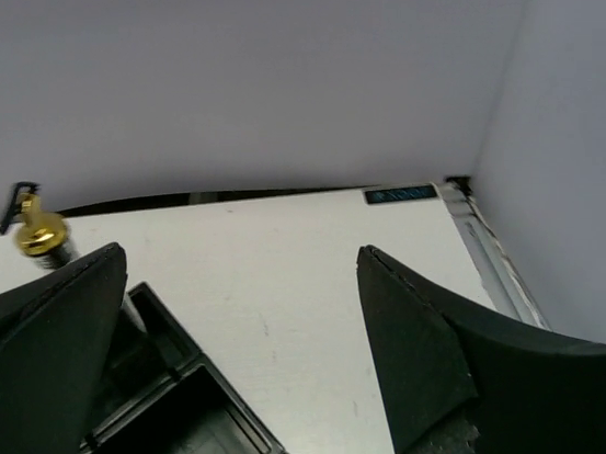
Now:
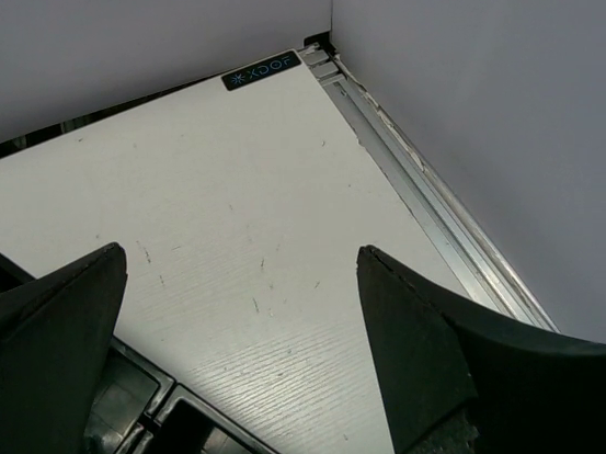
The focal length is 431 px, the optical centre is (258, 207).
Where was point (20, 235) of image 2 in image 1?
[164, 276]
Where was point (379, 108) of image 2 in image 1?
[506, 257]
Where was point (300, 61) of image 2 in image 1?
[437, 195]
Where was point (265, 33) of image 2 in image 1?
[412, 164]
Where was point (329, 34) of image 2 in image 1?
[469, 179]
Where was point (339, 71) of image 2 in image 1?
[472, 214]
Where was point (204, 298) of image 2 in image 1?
[308, 385]
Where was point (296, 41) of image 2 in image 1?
[436, 176]
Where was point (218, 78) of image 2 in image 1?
[361, 191]
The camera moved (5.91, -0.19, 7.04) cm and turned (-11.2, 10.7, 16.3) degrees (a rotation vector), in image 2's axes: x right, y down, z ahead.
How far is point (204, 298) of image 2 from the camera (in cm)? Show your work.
Same point in image 1: (308, 385)
Lens distortion: small
Corrected for the turn = (308, 385) rotated by (11.2, -10.7, -16.3) degrees = (261, 284)
Shift in x = 261 − 204 = 57 px
Pixels from centre = 261 − 258 = 3 px
Depth = (focal length × move right − pixels from centre × move ahead) / shift = (431 × 5.91 − 3 × 7.04) / 57 = (2547.21 − 21.12) / 57 = 2526.09 / 57 = 44.3 cm
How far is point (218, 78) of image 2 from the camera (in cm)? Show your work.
Same point in image 1: (361, 191)
Lens distortion: small
Corrected for the turn = (361, 191) rotated by (11.2, -10.7, -16.3) degrees = (261, 90)
Shift in x = 261 − 218 = 43 px
Pixels from centre = 261 − 258 = 3 px
Depth = (focal length × move right − pixels from centre × move ahead) / shift = (431 × 5.91 − 3 × 7.04) / 43 = (2547.21 − 21.12) / 43 = 2526.09 / 43 = 58.7 cm
